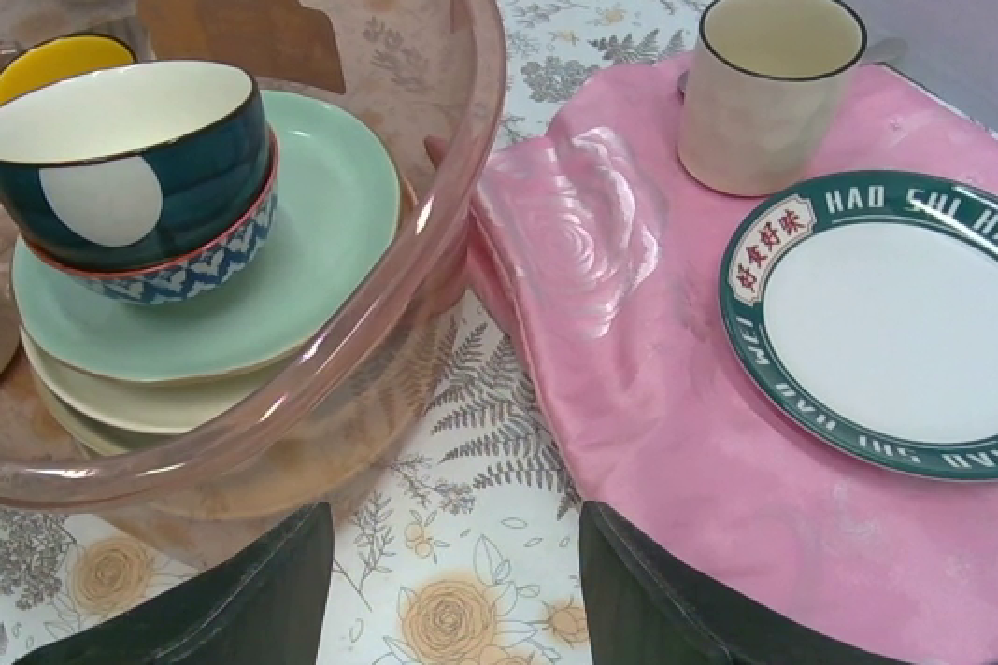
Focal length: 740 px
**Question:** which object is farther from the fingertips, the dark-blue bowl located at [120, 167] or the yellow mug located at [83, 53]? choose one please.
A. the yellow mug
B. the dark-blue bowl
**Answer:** A

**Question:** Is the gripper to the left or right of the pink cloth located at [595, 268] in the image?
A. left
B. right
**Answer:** A

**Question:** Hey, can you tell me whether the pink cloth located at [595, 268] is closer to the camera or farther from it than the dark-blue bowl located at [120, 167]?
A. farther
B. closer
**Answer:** A

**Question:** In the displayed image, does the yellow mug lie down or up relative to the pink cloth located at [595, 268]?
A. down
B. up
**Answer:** B

